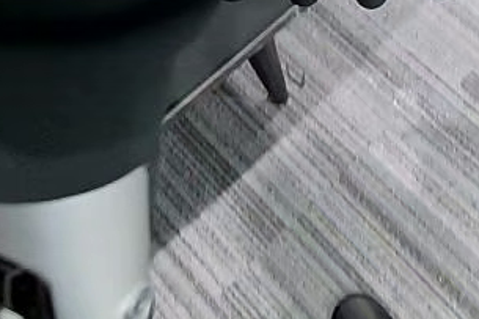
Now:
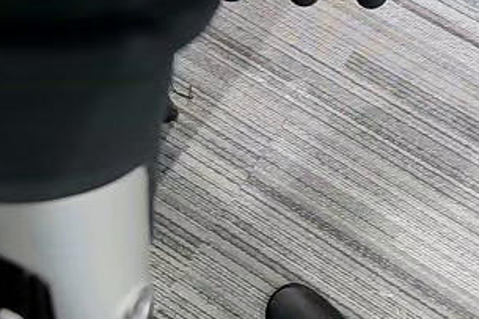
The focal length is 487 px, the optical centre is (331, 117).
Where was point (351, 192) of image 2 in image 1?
[441, 216]
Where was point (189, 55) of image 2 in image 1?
[308, 44]
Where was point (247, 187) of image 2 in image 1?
[338, 185]
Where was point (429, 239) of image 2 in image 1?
out of view
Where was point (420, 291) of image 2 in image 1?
out of view
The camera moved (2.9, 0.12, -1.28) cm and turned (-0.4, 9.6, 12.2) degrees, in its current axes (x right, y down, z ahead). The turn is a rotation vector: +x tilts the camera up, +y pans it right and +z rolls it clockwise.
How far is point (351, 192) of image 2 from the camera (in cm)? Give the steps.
Match in image 1: (441, 216)
Lens distortion: small
Without the rotation = (441, 216) rotated by (0.4, -9.6, -12.2) degrees = (376, 194)
Shift in x = 376 - 351 = 25 px
Pixels from centre = 376 - 331 = 45 px
Depth = (focal length · move right - pixels from centre · move ahead) / shift = (487 · 2.9 - 45 · (-1.28)) / 25 = (1412.3 - (-57.6)) / 25 = 1469.9 / 25 = 58.8 cm
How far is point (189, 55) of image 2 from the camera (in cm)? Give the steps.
Match in image 1: (308, 44)
Lens distortion: small
Without the rotation = (308, 44) rotated by (0.4, -9.6, -12.2) degrees = (209, 54)
Shift in x = 209 - 189 = 20 px
Pixels from centre = 209 - 331 = -122 px
Depth = (focal length · move right - pixels from centre · move ahead) / shift = (487 · 2.9 - (-122) · (-1.28)) / 20 = (1412.3 - 156.16) / 20 = 1256.14 / 20 = 62.8 cm
